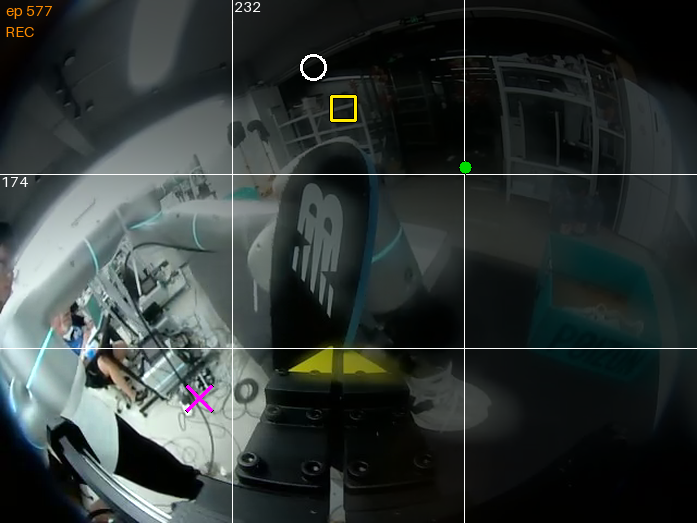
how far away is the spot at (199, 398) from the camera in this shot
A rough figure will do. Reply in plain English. The distance from the camera to the spot at (199, 398) comes out to 1.3 m.
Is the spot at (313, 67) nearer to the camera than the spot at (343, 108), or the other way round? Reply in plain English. Of the spot at (343, 108) and the spot at (313, 67), the lower depth value goes to the spot at (343, 108).
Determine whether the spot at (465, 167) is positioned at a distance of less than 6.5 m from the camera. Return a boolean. True
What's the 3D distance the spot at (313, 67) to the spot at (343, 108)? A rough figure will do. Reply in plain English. The actual distance between the spot at (313, 67) and the spot at (343, 108) is close to 1.9 m.
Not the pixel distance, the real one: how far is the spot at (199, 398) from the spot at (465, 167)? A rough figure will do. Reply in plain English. The direct distance between the spot at (199, 398) and the spot at (465, 167) works out to 4.8 m.
